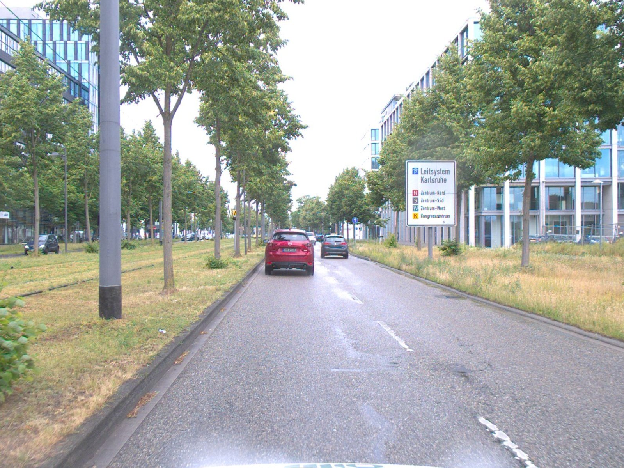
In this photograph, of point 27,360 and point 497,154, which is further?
point 497,154

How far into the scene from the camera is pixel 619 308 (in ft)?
38.2

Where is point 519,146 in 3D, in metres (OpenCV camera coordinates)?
(7.71, -3.09, 23.57)

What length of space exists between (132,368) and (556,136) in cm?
2064

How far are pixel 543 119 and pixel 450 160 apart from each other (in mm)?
9752

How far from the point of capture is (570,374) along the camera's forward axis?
7.07m

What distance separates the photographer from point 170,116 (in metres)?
14.4

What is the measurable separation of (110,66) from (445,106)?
26.7m

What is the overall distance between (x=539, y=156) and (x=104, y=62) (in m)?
20.2

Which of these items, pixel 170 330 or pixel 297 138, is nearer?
pixel 170 330

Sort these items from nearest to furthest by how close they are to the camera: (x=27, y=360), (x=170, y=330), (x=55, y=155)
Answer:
(x=27, y=360) < (x=170, y=330) < (x=55, y=155)

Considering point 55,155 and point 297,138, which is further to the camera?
point 55,155

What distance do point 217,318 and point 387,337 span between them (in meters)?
3.23

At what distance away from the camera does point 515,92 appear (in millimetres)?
23230

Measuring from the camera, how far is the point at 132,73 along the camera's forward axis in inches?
491

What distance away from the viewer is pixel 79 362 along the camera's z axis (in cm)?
648

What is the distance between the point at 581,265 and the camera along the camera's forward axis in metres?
25.3

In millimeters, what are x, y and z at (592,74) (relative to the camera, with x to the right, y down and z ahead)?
(6816, -3685, 15404)

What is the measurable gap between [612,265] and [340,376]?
2001 centimetres

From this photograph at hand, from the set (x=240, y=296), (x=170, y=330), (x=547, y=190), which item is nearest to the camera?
(x=170, y=330)

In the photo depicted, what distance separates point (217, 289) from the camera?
14726mm

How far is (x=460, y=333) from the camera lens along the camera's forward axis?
1003 cm

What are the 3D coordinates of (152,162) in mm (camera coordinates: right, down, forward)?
(-13992, -6006, 54871)
